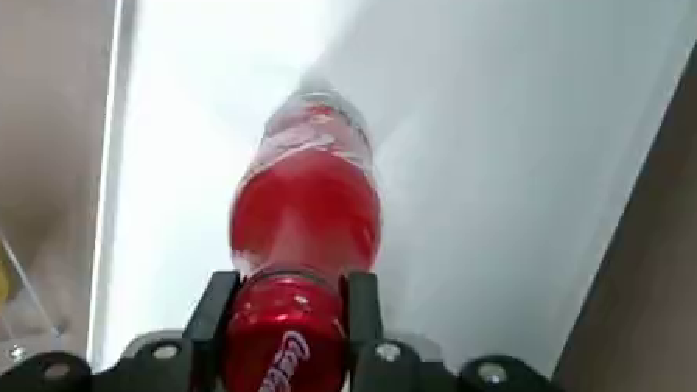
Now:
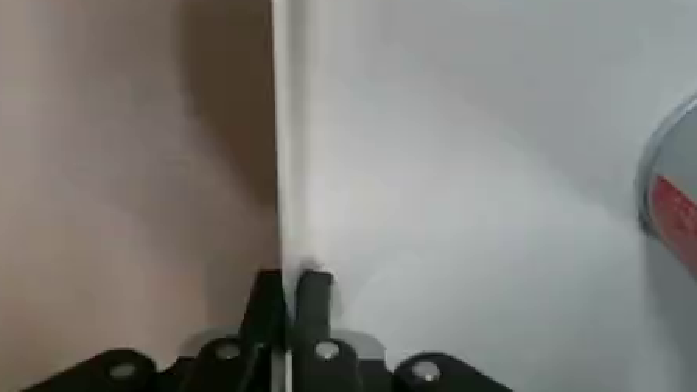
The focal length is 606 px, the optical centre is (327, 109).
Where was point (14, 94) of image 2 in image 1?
[70, 35]
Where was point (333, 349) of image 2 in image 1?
on the gripper
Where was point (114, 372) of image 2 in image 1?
on the gripper
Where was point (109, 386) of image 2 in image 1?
on the gripper
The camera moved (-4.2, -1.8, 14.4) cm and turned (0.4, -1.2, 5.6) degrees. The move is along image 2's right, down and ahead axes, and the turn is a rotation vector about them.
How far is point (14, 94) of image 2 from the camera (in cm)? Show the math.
Match in image 1: (70, 35)
Lens distortion: small
Corrected for the turn = (70, 35) rotated by (-0.4, 1.2, -5.6) degrees = (79, 64)
Disparity in x = 79 - 14 = 65 px
Pixels from centre = 79 - 327 = -248 px
Depth = (focal length * move right - pixels from centre * move ahead) / disparity = (606 * (-4.2) - (-248) * 14.4) / 65 = (-2545.2 - (-3571.2)) / 65 = 1026 / 65 = 15.8 cm
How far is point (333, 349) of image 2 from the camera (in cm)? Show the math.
Match in image 1: it moves with the camera, so can't triangulate
Depth ≈ 10.9 cm
